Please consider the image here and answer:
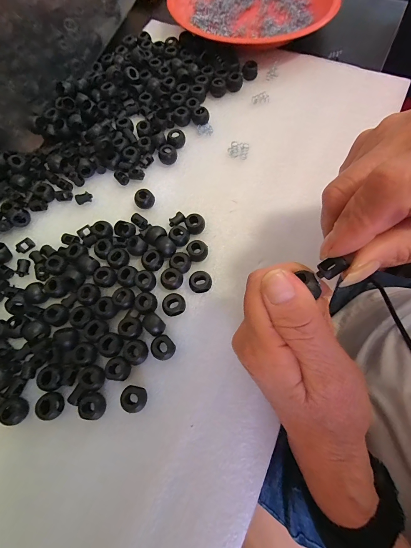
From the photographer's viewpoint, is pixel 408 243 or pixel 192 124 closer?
pixel 408 243

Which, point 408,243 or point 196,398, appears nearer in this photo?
point 408,243

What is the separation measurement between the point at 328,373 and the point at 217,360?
0.09m

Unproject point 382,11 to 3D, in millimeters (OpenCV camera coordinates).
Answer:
(225, -334, 337)

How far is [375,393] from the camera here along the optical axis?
0.25 metres

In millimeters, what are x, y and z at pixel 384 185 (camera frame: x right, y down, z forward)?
(68, -33, 100)

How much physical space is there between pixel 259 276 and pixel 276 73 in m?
0.27

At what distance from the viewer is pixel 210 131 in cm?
26.5

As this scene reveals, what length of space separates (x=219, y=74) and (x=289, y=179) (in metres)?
0.14

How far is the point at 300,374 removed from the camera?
125 millimetres

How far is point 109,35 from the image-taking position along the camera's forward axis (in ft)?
1.07

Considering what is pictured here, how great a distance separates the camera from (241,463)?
6.89 inches

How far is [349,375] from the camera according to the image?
0.12 metres

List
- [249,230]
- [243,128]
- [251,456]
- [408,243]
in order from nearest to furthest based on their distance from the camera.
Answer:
[408,243]
[251,456]
[249,230]
[243,128]

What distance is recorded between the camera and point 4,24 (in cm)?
27.8

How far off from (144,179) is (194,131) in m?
0.07

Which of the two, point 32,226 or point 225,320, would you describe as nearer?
point 225,320

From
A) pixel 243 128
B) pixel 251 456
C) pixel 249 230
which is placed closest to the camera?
pixel 251 456

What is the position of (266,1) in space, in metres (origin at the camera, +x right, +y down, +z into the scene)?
(0.078, -0.351, 0.339)

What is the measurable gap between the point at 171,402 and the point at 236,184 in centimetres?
19.0

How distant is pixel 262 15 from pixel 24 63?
0.28 metres

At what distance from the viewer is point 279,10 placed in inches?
13.06

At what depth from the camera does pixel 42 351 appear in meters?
0.19
